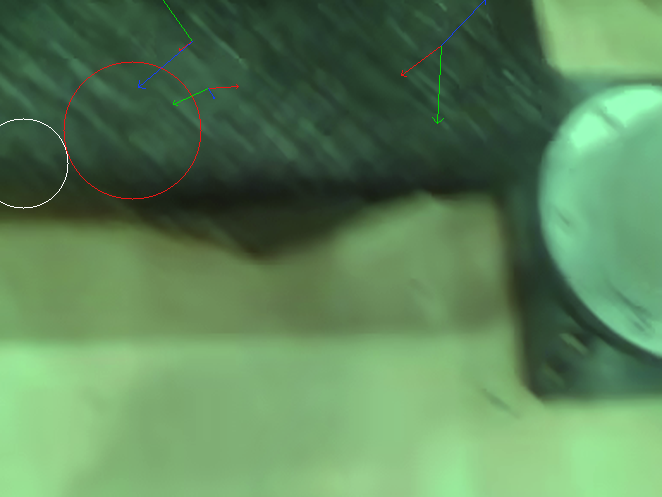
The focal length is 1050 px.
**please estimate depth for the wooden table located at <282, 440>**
38.6 centimetres

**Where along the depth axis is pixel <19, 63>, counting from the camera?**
30.8 centimetres

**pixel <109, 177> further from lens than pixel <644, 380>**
No

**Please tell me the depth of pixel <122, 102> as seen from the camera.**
31.2 centimetres

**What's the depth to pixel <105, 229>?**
39.3 centimetres

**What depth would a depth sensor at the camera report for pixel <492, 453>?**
40.7 centimetres

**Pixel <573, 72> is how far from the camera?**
46.4 centimetres

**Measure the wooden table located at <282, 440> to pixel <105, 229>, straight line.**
10.3 centimetres

